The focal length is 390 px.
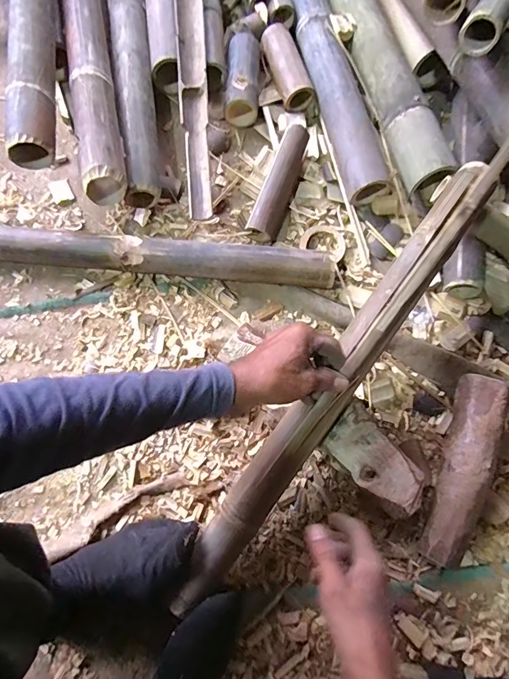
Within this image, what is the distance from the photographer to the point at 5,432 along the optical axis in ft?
0.938

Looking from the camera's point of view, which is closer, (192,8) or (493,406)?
(493,406)

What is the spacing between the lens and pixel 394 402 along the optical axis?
1.940 feet

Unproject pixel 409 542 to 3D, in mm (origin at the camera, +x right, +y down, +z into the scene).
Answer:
(213, 279, 543)

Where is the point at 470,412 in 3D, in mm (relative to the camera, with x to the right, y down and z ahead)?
(291, 98, 532)

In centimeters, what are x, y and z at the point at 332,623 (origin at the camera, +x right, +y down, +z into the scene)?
(7.0, 25.7, 35.7)

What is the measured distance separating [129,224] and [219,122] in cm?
24.8

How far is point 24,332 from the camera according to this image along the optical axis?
0.594m

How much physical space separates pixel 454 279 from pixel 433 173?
171mm

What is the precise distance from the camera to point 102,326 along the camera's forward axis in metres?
0.603

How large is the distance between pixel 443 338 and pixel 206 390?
1.350 ft

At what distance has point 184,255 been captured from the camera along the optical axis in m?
0.580

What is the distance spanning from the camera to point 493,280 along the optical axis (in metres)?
0.620

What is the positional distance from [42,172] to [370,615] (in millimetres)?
761

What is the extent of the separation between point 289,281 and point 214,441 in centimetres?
25.9

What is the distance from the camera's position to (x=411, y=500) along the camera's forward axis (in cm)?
50.5

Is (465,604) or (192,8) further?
(192,8)

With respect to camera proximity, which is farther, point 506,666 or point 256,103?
point 256,103

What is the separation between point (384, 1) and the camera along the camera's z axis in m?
0.699

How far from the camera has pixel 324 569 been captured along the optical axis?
38.8cm

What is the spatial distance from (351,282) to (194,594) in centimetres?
48.3
